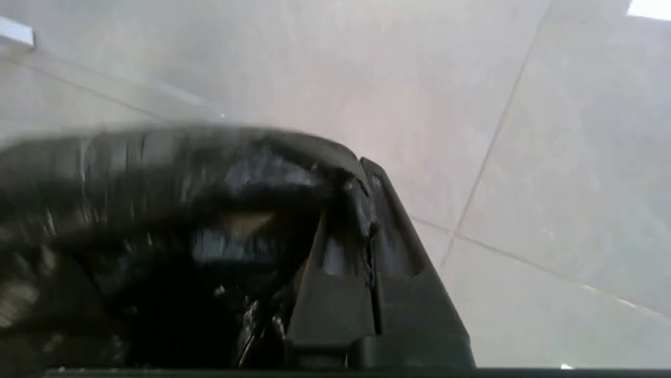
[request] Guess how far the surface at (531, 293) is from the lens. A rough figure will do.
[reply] roughly 32 centimeters
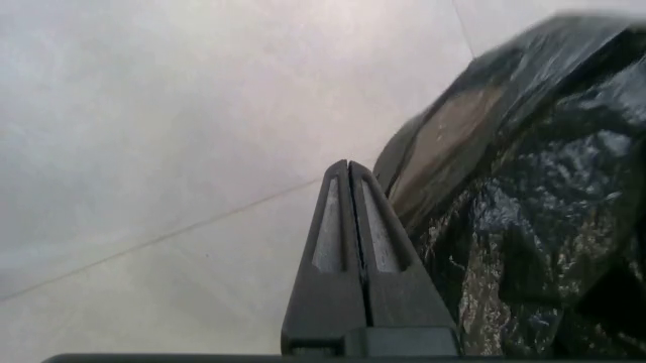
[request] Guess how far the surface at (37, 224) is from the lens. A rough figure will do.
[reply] roughly 37 centimeters
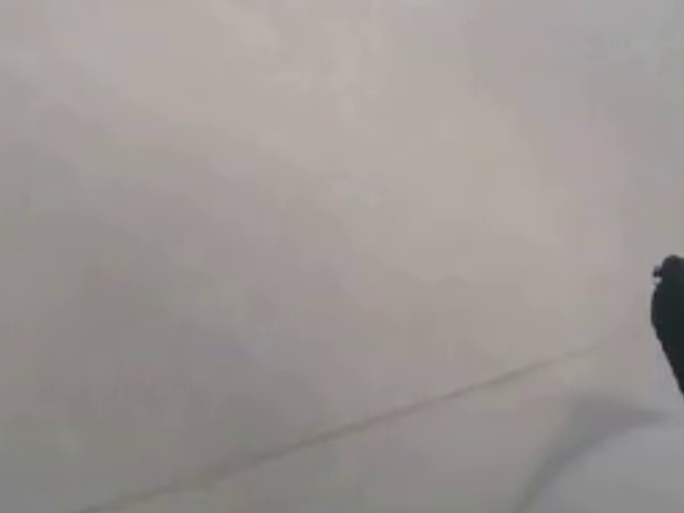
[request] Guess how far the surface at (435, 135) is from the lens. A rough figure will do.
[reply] roughly 51 centimeters
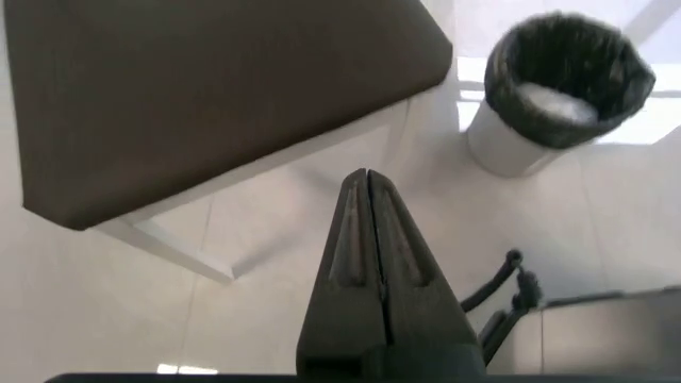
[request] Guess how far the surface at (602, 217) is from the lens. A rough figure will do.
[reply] roughly 79 centimeters
